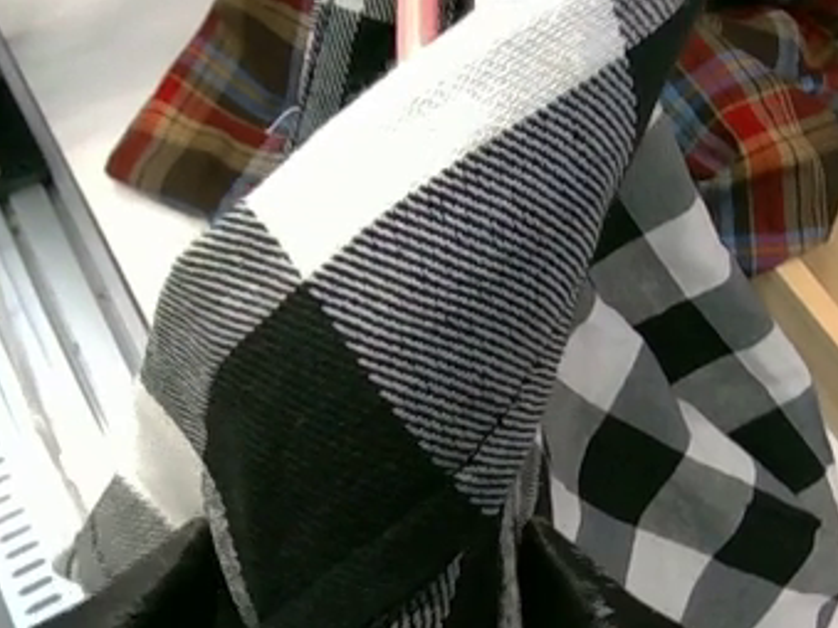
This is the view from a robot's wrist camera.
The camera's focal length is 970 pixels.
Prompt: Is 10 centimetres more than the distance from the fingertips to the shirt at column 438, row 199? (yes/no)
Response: Yes.

